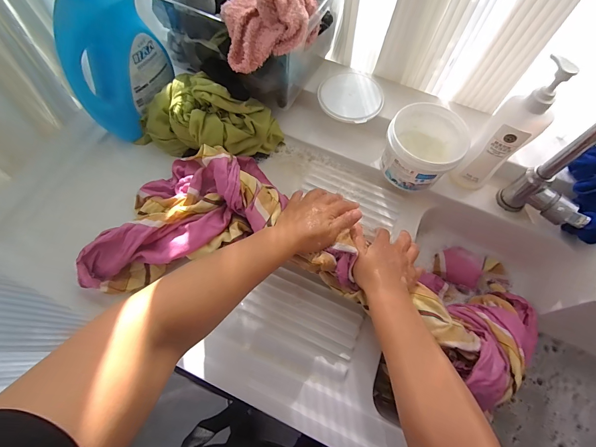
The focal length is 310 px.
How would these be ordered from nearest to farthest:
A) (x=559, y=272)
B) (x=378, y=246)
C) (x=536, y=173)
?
(x=378, y=246), (x=536, y=173), (x=559, y=272)

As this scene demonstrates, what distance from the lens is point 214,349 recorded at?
45.6cm

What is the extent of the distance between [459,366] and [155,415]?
1.444m

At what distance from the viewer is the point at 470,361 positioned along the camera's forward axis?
0.434 meters

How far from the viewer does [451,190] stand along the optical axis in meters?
0.631

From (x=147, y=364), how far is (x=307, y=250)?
23.2 cm

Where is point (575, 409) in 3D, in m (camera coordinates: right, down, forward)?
(0.496, 0.332, 0.558)

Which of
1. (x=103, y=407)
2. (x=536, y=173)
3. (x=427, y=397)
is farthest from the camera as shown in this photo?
(x=536, y=173)

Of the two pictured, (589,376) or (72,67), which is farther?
(589,376)

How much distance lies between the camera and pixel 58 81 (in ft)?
1.961

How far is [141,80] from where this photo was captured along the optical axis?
55.1cm

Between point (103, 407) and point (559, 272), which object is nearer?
point (103, 407)

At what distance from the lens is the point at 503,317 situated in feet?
1.634

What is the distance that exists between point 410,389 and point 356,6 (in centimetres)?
59.3

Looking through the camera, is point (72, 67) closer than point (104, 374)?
No

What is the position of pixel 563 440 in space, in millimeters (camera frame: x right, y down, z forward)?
(459, 376, 540)

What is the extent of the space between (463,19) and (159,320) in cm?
59.0

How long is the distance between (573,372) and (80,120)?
107.6 cm

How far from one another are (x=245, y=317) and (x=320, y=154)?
1.114ft

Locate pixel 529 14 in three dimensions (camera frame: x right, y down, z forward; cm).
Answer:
(32.9, -29.6, 44.3)

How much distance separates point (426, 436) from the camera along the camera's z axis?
0.291 metres

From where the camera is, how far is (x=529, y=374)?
22.88 inches

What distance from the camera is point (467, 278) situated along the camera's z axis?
1.999 feet
